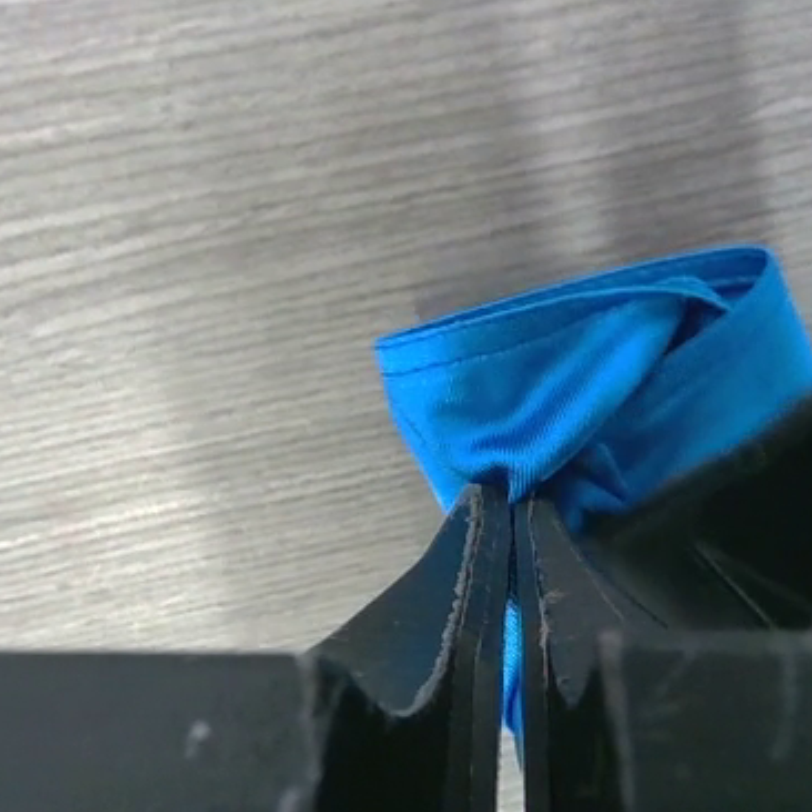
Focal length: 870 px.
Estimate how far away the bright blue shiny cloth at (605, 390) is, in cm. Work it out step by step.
True size ≈ 7.8 cm
Endpoints: (415, 454), (802, 325)
Size in the image = √((802 − 415)² + (454 − 325)²) = 408 px
Depth = focal length × true size ÷ size in the image = 870 × 7.8 ÷ 408 = 16.6 cm
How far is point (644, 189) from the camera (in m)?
0.176
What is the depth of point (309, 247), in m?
0.170
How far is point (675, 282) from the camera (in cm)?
16.3
